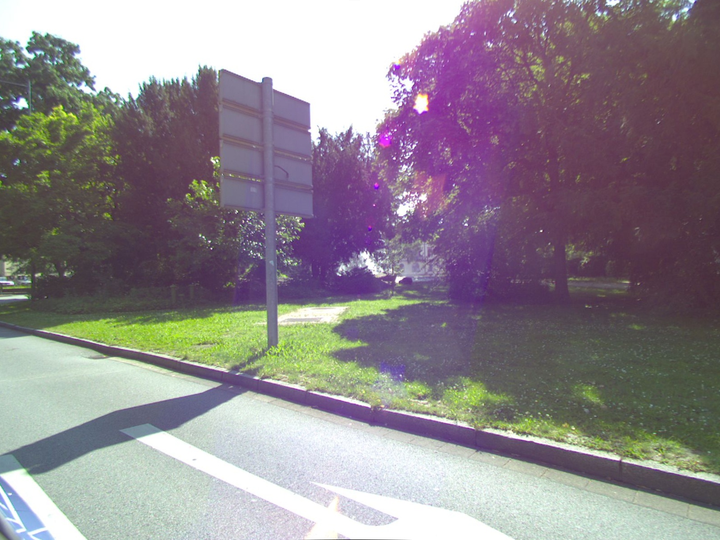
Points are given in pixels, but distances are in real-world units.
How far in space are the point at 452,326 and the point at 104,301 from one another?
1486cm

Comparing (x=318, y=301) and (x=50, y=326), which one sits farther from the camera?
(x=318, y=301)

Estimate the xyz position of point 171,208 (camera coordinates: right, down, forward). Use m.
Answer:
(-9.15, -2.90, 21.69)

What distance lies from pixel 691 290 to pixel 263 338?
9789mm

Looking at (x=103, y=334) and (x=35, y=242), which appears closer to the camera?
(x=103, y=334)

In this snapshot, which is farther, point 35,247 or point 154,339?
point 35,247

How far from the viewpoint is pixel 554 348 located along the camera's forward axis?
6962 millimetres

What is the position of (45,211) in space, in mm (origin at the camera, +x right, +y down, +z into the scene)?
(-13505, -2440, 19187)

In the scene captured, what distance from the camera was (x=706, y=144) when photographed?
32.7ft

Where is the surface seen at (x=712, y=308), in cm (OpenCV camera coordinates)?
(773, 84, 991)

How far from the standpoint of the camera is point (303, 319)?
1205cm

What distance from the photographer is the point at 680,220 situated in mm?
9053

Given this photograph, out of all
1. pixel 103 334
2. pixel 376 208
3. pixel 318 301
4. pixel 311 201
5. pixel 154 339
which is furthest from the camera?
pixel 376 208

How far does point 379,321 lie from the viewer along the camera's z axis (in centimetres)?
1150

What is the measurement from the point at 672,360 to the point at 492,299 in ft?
35.9

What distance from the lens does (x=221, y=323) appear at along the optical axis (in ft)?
40.0

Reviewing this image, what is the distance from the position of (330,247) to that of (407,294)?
17.9 feet

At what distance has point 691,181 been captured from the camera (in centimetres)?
937

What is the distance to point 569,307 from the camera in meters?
13.5

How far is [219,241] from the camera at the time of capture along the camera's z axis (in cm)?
2070

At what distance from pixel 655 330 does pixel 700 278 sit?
10.3 feet

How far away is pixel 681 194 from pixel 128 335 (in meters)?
12.7

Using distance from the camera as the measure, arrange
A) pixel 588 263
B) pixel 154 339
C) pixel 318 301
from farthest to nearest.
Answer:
pixel 588 263
pixel 318 301
pixel 154 339
